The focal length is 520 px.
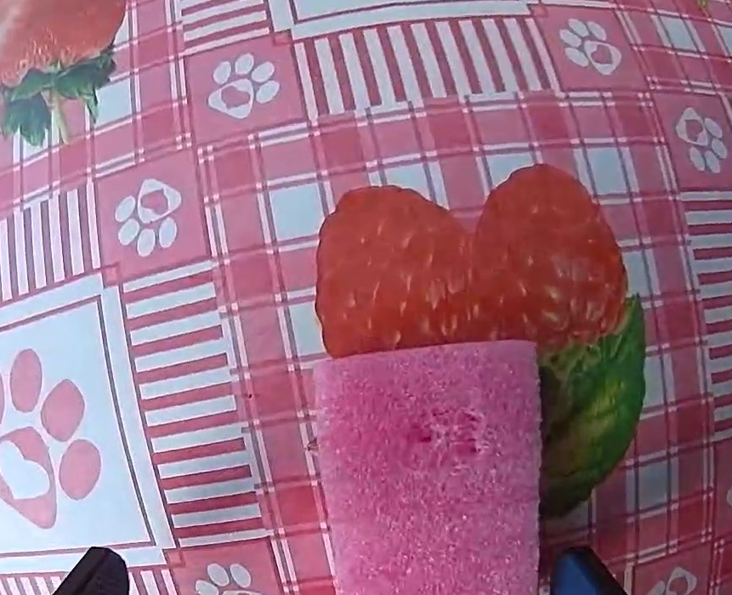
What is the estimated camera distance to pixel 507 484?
0.095 metres

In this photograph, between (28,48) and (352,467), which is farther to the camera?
(28,48)

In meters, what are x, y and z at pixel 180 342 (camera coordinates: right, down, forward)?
(-0.044, 0.010, 0.118)

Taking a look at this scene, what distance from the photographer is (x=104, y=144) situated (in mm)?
124

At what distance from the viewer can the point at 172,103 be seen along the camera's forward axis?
125 millimetres

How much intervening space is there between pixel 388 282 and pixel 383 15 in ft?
0.242

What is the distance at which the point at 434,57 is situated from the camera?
12.5cm

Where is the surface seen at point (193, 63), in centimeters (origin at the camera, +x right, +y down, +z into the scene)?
(-4.4, -6.5, 12.6)

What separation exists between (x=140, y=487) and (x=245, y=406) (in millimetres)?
35

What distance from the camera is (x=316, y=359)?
11.8 centimetres

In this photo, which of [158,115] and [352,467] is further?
[158,115]

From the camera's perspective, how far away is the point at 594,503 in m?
0.115

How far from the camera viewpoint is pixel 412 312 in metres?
0.119

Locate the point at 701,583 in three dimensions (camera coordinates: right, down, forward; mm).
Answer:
(102, 77, 113)

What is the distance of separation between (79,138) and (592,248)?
0.136 metres

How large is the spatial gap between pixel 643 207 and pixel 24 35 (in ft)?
0.624

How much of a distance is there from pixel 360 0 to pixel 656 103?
8.5 cm

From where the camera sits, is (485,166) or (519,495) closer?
(519,495)

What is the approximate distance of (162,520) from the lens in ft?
0.376

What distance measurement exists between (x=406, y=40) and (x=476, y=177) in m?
0.042

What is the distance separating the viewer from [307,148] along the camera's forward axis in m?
0.123
